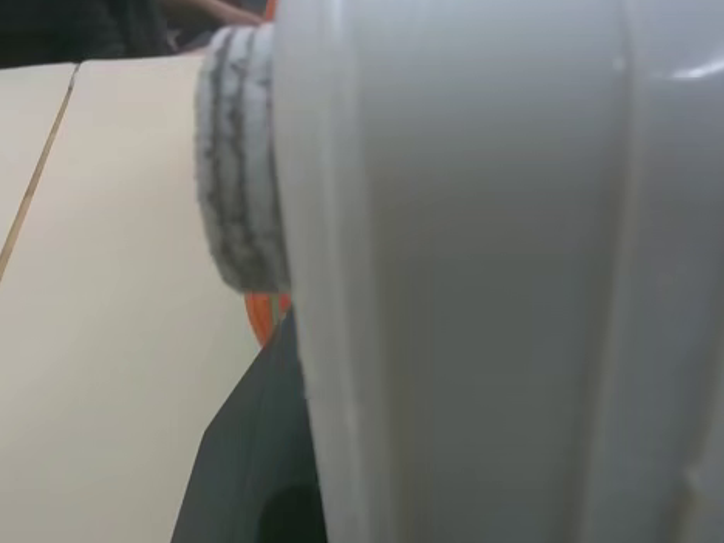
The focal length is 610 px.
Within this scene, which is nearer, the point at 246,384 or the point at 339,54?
the point at 339,54

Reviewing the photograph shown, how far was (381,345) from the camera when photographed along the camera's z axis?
0.057 m

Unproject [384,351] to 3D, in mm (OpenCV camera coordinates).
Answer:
(2, 7, 57)

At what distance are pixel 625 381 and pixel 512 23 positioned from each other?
1.37 inches

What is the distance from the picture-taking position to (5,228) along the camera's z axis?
397 millimetres

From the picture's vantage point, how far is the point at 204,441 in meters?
0.068

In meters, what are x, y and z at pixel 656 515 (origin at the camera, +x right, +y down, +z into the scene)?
(0.031, 0.025, 0.063)

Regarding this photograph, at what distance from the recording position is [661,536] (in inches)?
2.53

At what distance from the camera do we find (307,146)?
0.053 meters

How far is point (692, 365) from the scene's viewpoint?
57 mm

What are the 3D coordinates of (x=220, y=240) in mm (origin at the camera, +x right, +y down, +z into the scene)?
(-14, -3, 60)

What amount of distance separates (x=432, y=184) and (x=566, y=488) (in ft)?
0.113

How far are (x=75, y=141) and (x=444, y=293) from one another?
0.489 meters

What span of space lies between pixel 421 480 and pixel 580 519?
1.8 centimetres

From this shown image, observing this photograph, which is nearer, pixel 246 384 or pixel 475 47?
pixel 475 47

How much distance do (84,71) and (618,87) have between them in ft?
1.986

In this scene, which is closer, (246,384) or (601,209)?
(601,209)

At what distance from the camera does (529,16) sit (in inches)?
2.05

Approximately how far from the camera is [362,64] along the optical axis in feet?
0.169

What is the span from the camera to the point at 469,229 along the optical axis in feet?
0.175

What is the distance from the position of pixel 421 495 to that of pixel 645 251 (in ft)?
0.105
